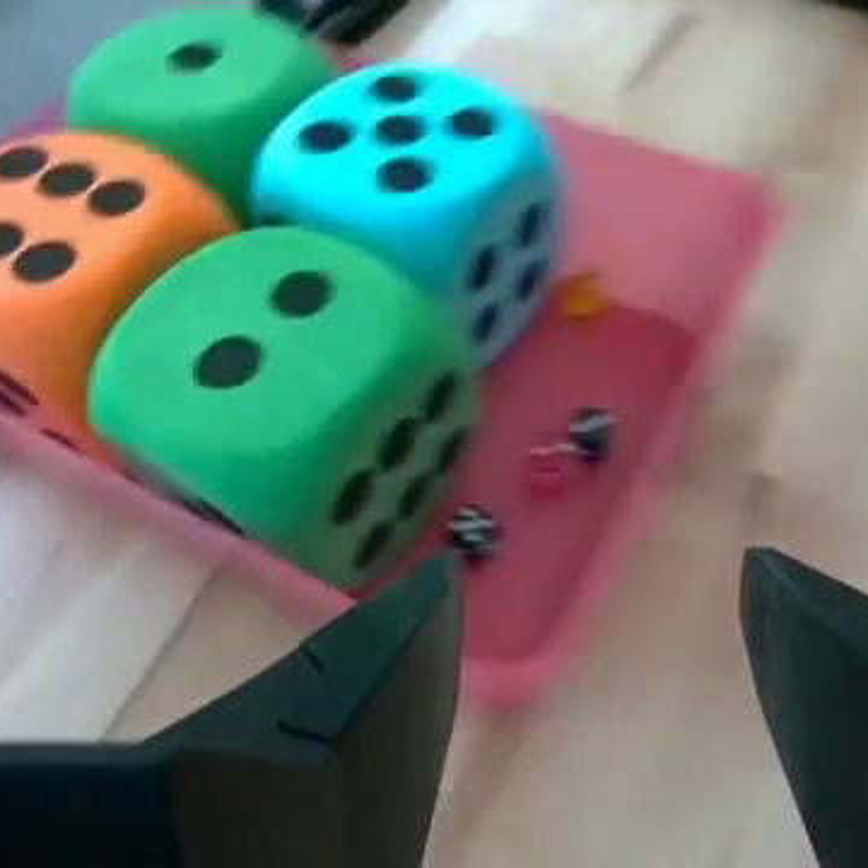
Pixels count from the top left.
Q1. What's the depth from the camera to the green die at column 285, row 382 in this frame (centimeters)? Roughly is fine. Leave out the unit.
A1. 19

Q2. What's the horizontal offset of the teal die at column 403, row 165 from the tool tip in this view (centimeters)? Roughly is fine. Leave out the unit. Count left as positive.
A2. 5

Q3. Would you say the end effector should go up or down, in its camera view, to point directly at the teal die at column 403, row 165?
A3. up

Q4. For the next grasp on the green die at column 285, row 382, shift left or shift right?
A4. left

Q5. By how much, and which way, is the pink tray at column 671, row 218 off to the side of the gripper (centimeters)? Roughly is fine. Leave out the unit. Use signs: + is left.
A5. -4

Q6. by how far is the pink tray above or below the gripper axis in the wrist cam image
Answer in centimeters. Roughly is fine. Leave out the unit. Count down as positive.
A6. -4

